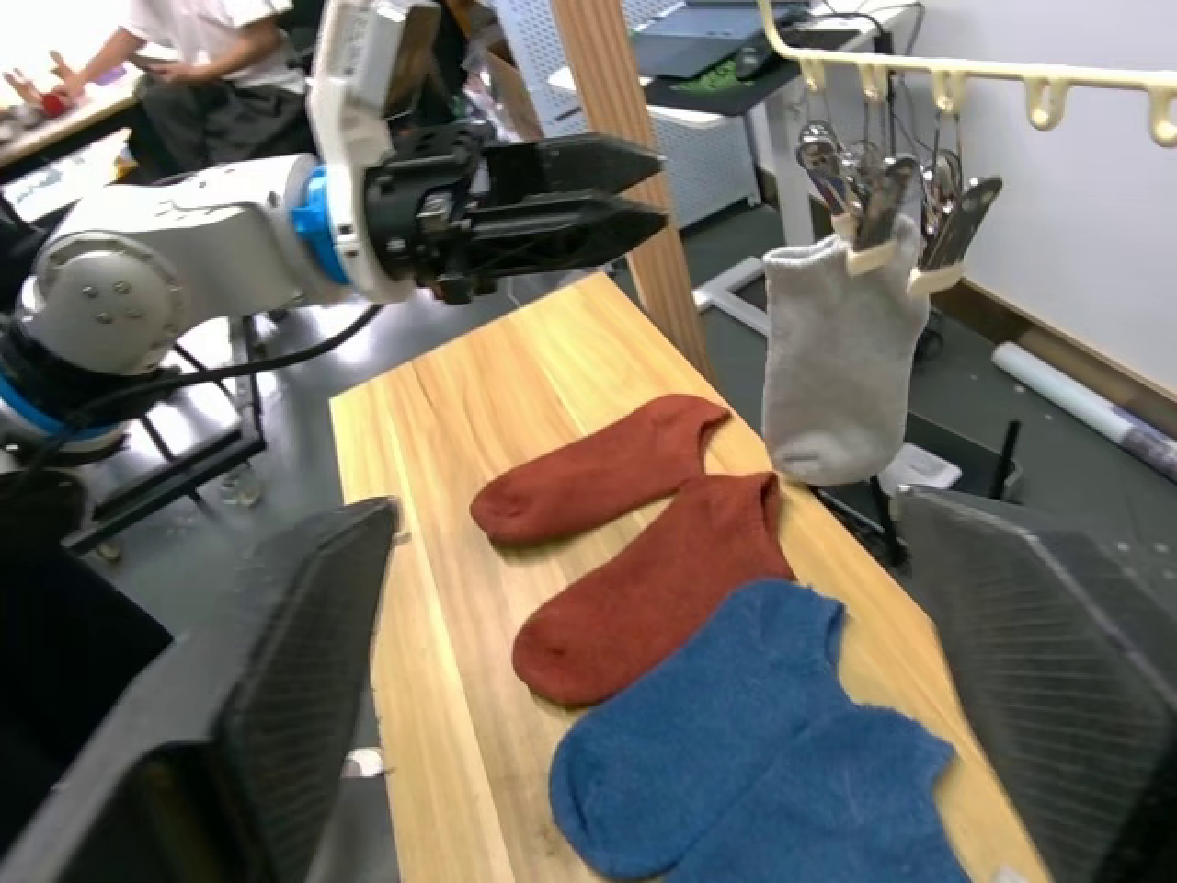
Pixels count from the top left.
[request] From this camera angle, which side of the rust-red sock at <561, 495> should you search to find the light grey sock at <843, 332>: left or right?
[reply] right
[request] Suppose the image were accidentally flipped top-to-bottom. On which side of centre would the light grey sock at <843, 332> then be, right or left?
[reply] right
